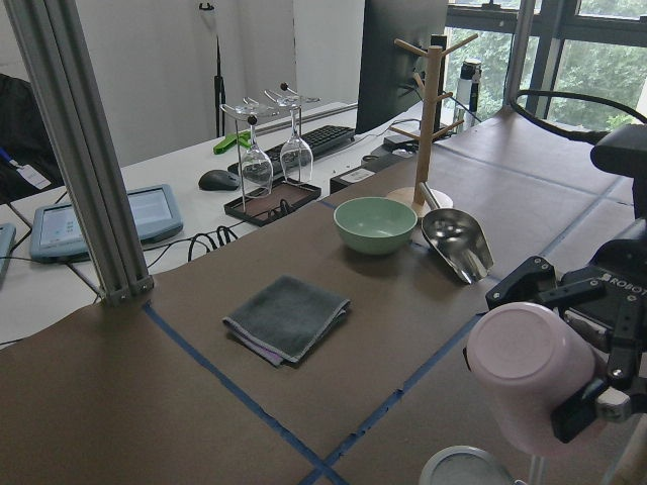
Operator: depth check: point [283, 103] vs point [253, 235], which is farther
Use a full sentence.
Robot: Of the pair point [283, 103] and point [253, 235], the one farther out is point [283, 103].
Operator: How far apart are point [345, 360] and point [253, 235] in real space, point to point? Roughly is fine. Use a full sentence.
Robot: The straight-line distance between point [345, 360] and point [253, 235] is 13 in.
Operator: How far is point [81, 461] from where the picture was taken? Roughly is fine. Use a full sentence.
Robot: Looking through the camera, point [81, 461] is about 18 in away.
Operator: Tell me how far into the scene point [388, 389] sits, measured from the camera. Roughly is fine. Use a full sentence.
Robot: The z-distance from the camera to point [388, 389] is 21 in.
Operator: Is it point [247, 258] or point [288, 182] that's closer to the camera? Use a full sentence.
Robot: Out of point [247, 258] and point [288, 182], closest to the camera is point [247, 258].
